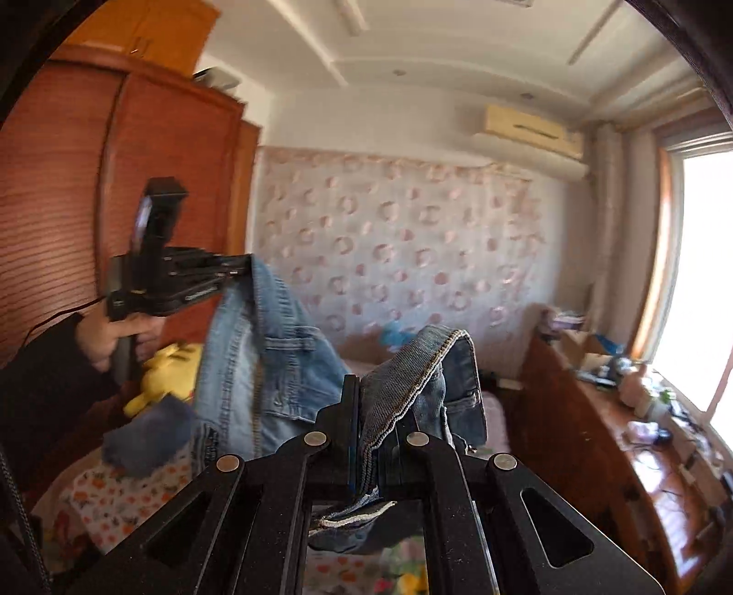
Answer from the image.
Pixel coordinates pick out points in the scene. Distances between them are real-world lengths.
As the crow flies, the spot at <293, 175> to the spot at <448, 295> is 1.64 m.
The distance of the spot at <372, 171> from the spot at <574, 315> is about 1.90 m.
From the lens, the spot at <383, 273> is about 2.24 m away.
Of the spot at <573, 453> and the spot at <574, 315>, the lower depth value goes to the spot at <573, 453>.
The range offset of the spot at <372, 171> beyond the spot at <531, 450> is 0.68 m.
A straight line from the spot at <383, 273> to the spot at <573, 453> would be 1.83 m long.
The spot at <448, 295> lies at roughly 2.18 m from the camera.
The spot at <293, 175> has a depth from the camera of 2.16 m.
